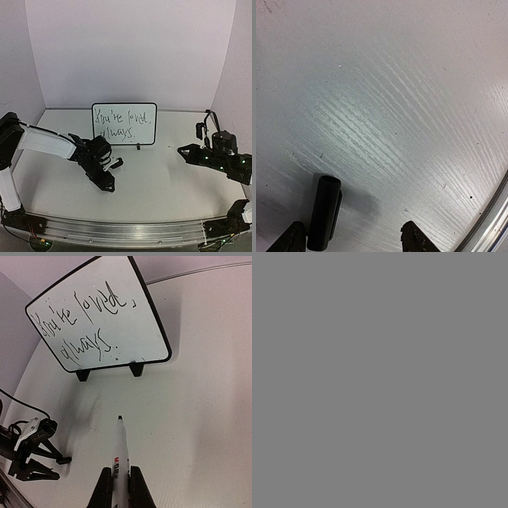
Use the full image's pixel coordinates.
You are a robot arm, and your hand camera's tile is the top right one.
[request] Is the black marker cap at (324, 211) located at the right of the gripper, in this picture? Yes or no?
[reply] no
